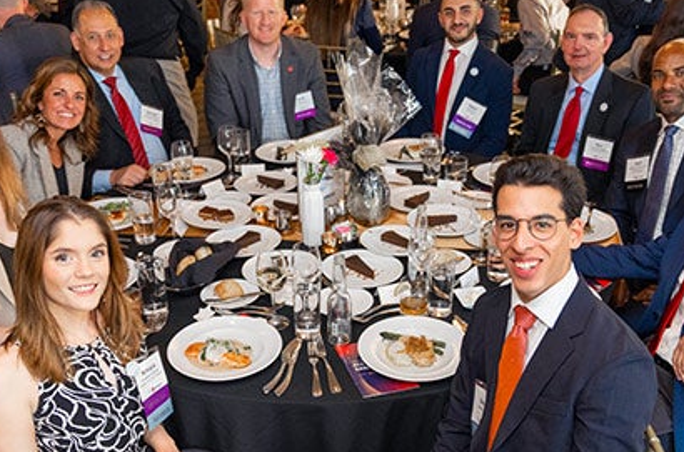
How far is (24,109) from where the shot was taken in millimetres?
3257

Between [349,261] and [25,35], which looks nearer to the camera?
[349,261]

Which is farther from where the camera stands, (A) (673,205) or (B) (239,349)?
(A) (673,205)

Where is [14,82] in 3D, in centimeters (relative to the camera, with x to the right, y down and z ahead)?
(-181, -79, 440)

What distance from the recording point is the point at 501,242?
5.97 ft

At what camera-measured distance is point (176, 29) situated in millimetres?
5605

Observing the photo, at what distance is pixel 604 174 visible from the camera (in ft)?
12.0

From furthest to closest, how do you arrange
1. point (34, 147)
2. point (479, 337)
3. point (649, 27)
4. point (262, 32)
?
point (649, 27), point (262, 32), point (34, 147), point (479, 337)

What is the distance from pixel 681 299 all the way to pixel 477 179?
1121 millimetres

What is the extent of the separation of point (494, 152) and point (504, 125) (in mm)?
160

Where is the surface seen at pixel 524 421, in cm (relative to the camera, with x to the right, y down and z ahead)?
(41, 44, 173)

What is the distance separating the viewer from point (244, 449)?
2096mm

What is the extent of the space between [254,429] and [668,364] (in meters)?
1.37

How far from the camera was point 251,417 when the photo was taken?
6.70 ft

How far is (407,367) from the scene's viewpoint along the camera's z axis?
6.91ft

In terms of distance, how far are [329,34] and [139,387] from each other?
402 cm

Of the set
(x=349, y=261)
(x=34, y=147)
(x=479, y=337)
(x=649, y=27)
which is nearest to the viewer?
(x=479, y=337)

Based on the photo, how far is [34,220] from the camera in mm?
1900

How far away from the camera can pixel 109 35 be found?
3738mm

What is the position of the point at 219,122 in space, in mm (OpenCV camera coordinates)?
(-642, -541, 4128)

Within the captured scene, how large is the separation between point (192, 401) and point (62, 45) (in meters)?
3.06

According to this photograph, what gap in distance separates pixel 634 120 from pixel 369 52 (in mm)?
1474

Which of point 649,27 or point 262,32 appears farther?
point 649,27
